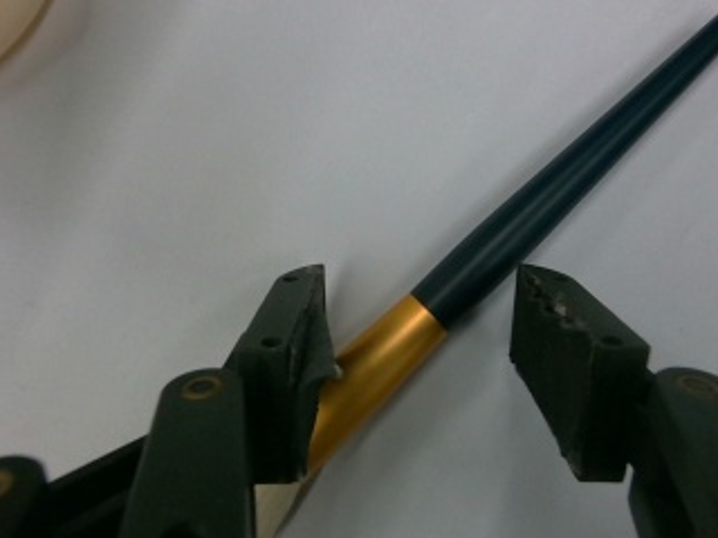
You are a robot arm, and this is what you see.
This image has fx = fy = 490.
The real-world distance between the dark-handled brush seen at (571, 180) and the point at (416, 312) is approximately 46 millimetres.
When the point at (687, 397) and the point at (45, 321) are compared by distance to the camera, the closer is the point at (687, 397).
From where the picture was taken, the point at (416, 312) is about 105 millimetres away.
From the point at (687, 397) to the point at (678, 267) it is 64 millimetres.
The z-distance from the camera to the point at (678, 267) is 113 millimetres.
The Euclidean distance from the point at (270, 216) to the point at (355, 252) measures 23 millimetres.
